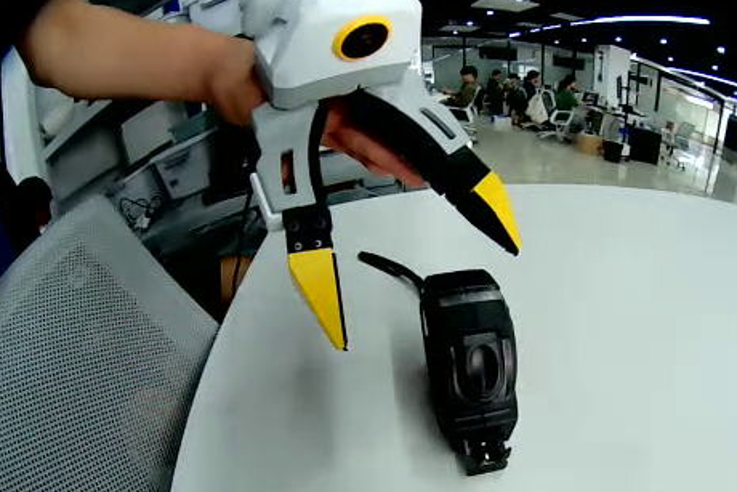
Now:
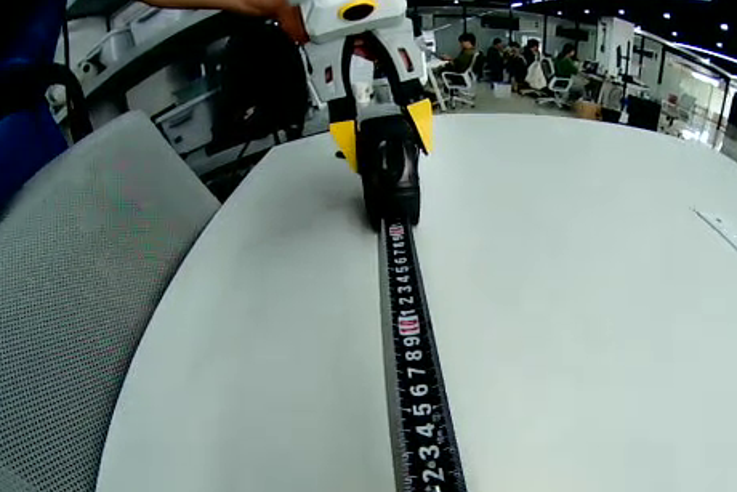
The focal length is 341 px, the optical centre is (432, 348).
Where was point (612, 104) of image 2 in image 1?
[614, 136]
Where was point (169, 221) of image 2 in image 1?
[152, 361]
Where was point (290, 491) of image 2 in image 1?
out of view
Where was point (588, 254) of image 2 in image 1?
[691, 460]
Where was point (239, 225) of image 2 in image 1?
[245, 379]
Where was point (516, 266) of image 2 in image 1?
out of view
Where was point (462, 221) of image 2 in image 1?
[554, 421]
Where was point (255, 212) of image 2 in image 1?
[264, 356]
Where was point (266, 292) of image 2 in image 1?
out of view
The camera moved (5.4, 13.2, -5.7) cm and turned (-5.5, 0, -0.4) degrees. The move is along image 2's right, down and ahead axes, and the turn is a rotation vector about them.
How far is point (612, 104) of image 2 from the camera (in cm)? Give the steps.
Match in image 1: (614, 136)
Lens distortion: too large to triangulate
Depth ≈ 360.4 cm
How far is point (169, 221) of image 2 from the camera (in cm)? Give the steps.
Match in image 1: (152, 361)
Lens distortion: too large to triangulate
Depth ≈ 28.3 cm
